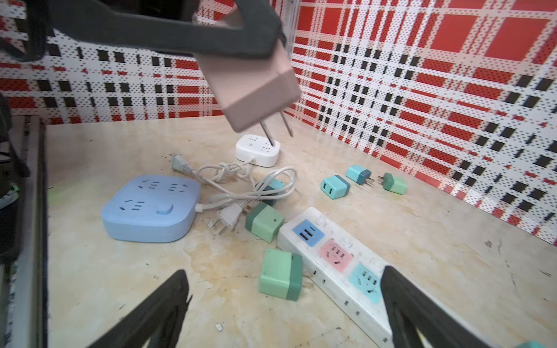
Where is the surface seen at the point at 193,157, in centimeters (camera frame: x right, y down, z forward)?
(-19.1, -2.4, 41.9)

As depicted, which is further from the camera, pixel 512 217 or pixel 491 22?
pixel 512 217

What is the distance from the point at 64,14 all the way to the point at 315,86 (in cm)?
79.4

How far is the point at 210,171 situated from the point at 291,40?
2.199 ft

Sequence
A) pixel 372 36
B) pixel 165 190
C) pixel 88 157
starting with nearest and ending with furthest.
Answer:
pixel 165 190 < pixel 88 157 < pixel 372 36

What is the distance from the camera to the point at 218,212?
26.7 cm

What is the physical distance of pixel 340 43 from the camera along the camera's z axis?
0.679 meters

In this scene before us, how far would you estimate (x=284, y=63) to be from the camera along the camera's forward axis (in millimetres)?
90

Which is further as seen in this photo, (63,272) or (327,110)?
(327,110)

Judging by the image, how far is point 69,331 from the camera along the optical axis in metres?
0.161

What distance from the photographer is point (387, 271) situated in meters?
0.089

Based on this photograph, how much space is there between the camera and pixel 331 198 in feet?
1.278

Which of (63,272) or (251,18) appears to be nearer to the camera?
(251,18)

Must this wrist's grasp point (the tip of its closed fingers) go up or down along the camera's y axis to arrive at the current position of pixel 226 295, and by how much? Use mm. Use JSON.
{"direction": "down", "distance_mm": 75}

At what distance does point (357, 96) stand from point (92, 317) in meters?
0.765

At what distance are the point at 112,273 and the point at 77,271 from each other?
0.107 feet

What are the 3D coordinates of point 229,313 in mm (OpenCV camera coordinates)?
(-53, 134, 194)

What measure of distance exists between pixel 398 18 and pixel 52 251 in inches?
32.49

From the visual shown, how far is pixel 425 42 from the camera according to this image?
1.722ft

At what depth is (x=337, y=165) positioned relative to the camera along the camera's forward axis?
52.7 centimetres

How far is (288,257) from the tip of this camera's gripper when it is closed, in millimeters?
141

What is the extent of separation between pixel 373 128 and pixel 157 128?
66.2 cm

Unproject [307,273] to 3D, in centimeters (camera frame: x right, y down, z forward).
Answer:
(3.1, 12.0, 23.9)

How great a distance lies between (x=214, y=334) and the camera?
0.178 m

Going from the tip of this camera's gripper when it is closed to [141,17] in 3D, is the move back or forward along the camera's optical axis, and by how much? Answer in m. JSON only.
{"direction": "back", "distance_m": 0.020}

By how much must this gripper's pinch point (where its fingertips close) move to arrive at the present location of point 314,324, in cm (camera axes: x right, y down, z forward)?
(3.4, 9.9, 10.6)

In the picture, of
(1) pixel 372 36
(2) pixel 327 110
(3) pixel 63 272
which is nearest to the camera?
(3) pixel 63 272
